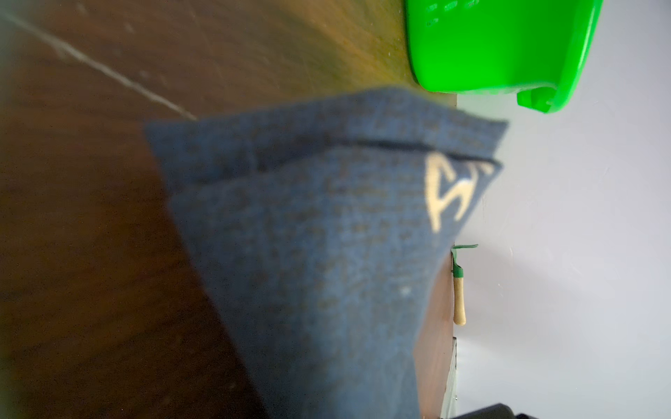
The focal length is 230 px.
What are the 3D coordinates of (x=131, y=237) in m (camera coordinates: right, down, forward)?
(-0.039, 0.003, 0.044)

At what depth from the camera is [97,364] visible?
4.1 centimetres

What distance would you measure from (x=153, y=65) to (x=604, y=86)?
585 mm

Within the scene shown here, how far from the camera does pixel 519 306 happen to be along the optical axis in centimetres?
50.5

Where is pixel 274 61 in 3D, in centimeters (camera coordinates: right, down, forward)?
(-1.8, -4.3, 6.8)

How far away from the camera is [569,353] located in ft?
1.604

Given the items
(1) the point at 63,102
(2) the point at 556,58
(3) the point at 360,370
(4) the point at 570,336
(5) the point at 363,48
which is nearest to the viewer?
(1) the point at 63,102

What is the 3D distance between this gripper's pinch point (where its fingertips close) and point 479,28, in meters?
0.196

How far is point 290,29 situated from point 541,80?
0.165 m

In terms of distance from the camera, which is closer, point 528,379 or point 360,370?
point 360,370

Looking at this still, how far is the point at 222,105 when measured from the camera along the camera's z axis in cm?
5.7

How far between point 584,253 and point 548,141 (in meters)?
0.207

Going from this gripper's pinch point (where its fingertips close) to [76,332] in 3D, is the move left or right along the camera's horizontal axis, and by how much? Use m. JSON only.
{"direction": "left", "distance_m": 0.043}

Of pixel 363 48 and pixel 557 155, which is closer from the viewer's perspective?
pixel 363 48

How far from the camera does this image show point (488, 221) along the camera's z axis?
1.586ft

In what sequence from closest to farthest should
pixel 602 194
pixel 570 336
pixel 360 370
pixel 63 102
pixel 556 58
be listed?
pixel 63 102, pixel 360 370, pixel 556 58, pixel 602 194, pixel 570 336

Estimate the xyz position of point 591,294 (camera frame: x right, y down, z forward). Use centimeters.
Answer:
(48.7, 13.5, 44.4)

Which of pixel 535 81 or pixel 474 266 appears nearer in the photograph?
pixel 535 81

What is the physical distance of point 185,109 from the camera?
0.167 ft

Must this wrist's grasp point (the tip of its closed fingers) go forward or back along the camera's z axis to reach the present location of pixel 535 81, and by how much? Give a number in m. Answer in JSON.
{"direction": "forward", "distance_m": 0.055}

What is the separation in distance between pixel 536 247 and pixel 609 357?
0.248 m

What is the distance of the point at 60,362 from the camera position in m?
0.037

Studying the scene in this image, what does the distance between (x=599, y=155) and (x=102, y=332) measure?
609mm

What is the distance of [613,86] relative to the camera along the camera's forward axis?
1.195 ft

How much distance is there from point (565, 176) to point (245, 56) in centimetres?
56.2

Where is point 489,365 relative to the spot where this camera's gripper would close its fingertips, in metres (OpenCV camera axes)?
(0.377, 0.287, 0.477)

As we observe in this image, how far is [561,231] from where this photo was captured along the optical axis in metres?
0.440
